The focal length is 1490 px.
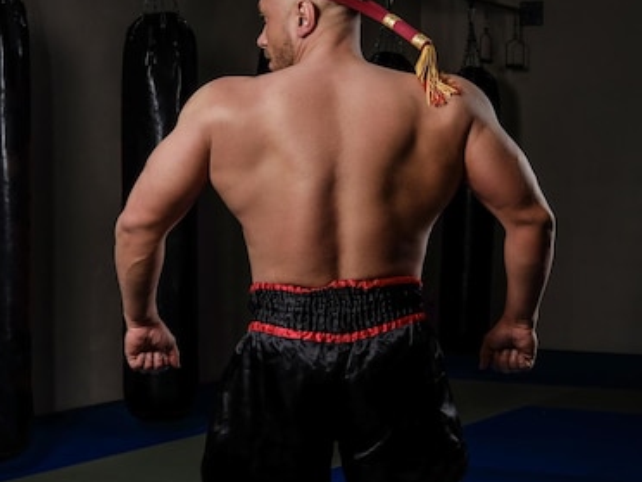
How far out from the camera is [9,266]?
17.1ft

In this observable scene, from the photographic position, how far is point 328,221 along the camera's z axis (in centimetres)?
243

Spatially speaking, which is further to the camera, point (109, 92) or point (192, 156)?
point (109, 92)

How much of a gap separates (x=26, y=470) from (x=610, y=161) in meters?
5.55

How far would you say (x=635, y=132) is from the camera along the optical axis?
9887 millimetres

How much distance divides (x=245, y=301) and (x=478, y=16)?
308 cm

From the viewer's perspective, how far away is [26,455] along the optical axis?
5.82 metres

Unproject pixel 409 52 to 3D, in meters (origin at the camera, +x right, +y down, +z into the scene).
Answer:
(0.64, -1.35, 10.70)

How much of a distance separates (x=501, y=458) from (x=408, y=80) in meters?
3.71

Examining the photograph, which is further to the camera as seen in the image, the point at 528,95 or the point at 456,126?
the point at 528,95

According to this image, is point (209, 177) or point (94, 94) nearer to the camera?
point (209, 177)

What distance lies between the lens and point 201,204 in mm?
7922

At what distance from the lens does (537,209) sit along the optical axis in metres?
2.55

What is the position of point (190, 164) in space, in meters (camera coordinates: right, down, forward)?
(-0.21, -0.12, 2.44)

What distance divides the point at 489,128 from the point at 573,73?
779cm

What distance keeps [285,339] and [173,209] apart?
284 millimetres

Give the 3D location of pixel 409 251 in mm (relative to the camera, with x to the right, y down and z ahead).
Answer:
(149, 17, 2501)

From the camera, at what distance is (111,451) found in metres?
5.97

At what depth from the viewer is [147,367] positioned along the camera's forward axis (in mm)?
2618

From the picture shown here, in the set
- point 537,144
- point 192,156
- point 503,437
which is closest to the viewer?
point 192,156

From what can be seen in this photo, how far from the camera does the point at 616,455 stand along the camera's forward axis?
19.8ft

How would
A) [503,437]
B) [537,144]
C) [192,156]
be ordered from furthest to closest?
[537,144] > [503,437] > [192,156]

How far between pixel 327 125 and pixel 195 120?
0.21 m
